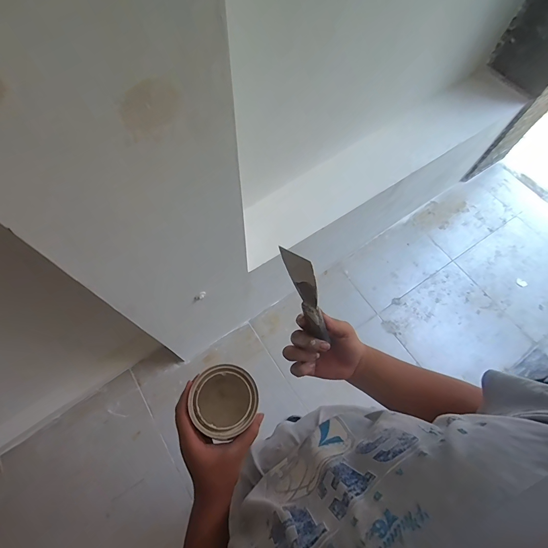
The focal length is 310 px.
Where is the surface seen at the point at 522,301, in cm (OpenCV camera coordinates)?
(132.8, 14.5, 167.7)

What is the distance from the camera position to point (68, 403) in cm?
146.2

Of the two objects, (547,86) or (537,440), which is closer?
(537,440)

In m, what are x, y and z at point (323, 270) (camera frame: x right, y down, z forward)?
(0.277, -0.021, 1.757)

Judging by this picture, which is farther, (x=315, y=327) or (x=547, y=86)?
(x=547, y=86)

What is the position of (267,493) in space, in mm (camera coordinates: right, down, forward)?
(-8, 267, 384)

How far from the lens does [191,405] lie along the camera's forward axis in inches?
17.52

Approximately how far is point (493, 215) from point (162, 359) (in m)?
2.10

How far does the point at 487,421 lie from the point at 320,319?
200mm

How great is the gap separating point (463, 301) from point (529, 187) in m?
1.01

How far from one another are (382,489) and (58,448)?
1678 mm

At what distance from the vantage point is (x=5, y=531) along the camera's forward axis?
4.161 feet

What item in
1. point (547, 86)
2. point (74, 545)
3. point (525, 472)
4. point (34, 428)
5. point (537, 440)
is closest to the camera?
point (525, 472)

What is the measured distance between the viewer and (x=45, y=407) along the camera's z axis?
4.731 feet

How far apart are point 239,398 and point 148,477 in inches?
46.04

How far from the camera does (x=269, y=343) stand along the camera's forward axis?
166.7 cm

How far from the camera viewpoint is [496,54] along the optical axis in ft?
5.26

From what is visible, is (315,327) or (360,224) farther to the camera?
(360,224)

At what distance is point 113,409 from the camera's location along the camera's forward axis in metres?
1.45

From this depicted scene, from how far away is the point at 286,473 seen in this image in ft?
1.29

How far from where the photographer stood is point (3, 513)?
1.28 meters

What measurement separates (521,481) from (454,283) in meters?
1.78

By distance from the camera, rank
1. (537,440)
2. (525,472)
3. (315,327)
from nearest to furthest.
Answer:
(525,472) → (537,440) → (315,327)
